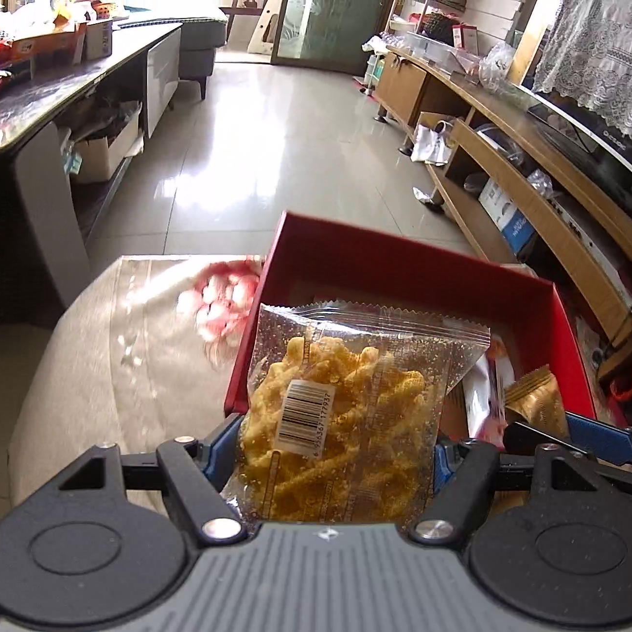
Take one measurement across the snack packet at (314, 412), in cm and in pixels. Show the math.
Real size ~ 6.9 cm
Edge pixels: (249, 399), (436, 437)
Size in the image = sqrt((436 - 249)**2 + (437 - 399)**2) = 191 px
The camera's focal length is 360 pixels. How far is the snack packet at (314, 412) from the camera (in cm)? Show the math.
Depth = focal length * real size / size in the image = 360 * 6.9 / 191 = 13.0 cm
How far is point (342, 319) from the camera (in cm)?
14.0
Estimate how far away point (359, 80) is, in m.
1.937
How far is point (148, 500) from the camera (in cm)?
20.4
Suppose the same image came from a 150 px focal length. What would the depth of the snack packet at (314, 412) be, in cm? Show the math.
Depth = focal length * real size / size in the image = 150 * 6.9 / 191 = 5.4 cm
